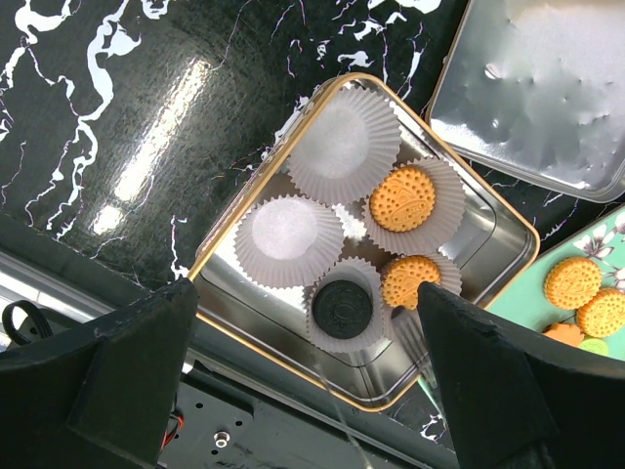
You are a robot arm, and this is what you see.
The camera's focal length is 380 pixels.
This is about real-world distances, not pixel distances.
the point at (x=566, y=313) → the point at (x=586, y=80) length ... 0.202 m
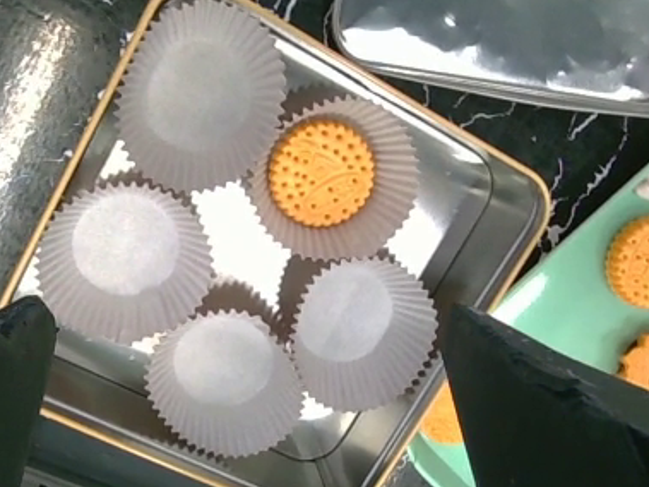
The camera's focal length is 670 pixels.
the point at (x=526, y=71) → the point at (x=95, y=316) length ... 0.230 m
